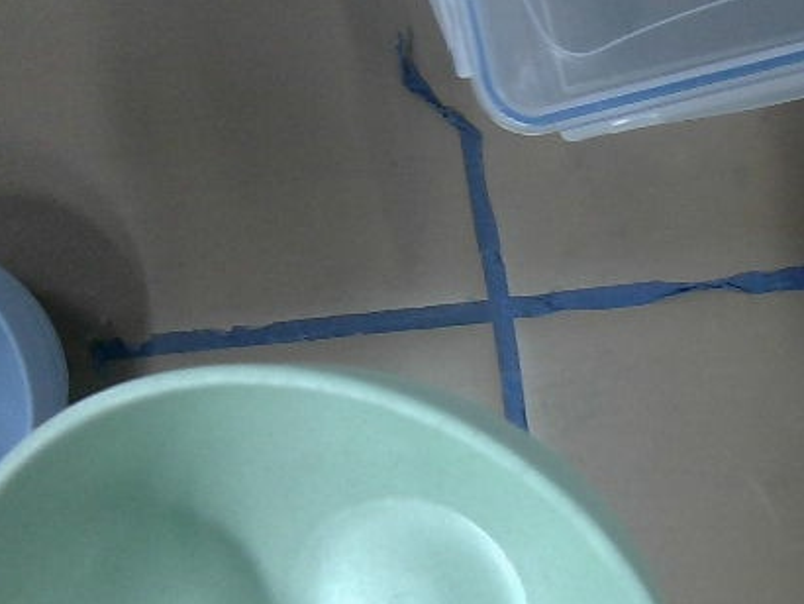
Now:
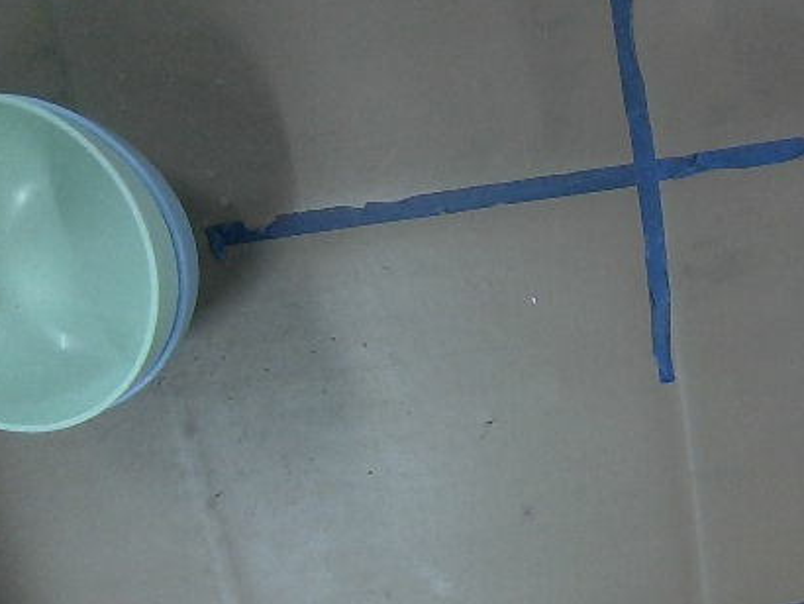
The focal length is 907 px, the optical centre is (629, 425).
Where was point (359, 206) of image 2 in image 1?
[226, 330]
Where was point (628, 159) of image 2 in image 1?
[482, 296]
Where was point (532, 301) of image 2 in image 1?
hidden
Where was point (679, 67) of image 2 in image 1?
[532, 207]
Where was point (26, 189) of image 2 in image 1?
out of view
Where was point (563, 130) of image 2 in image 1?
[418, 265]
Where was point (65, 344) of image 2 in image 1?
out of view
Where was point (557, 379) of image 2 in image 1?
hidden
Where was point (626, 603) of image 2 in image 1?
out of view
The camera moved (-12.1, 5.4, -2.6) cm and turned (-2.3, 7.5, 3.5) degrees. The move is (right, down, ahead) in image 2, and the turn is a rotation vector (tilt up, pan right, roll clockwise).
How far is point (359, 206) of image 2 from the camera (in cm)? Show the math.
Same point in image 1: (226, 330)
Lens distortion: small
Corrected for the turn = (226, 330) rotated by (2.3, -7.5, -3.5) degrees = (65, 315)
Shift in x = 65 - 359 = -294 px
Pixels from centre = 65 - 629 = -564 px
Depth = (focal length · move right - pixels from centre · move ahead) / shift = (907 · (-12.1) - (-564) · (-2.6)) / (-294) = (-10974.7 - 1466.4) / (-294) = -12441.1 / (-294) = 42.3 cm
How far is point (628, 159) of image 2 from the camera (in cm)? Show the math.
Same point in image 1: (482, 296)
Lens distortion: small
Corrected for the turn = (482, 296) rotated by (2.3, -7.5, -3.5) degrees = (346, 267)
Shift in x = 346 - 628 = -282 px
Pixels from centre = 346 - 629 = -283 px
Depth = (focal length · move right - pixels from centre · move ahead) / shift = (907 · (-12.1) - (-283) · (-2.6)) / (-282) = (-10974.7 - 735.8) / (-282) = -11710.5 / (-282) = 41.5 cm
